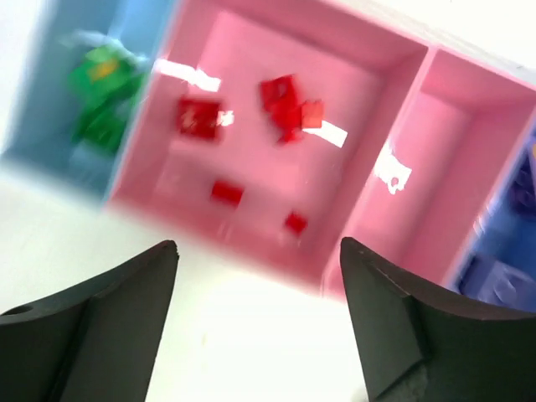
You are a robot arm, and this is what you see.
The distance separating the purple-blue bin at (511, 251) from the fingertips is 9.0 in.
Relative to the gripper, the narrower pink bin at (456, 159) is on the right.
In the gripper's forward direction, the gap from the tips to the wide pink bin at (352, 126) measures 5.3 in.
From the hand's current position, the wide pink bin at (352, 126) is to the right.
Looking through the camera, the narrower pink bin at (456, 159) is about 10.1 in away.
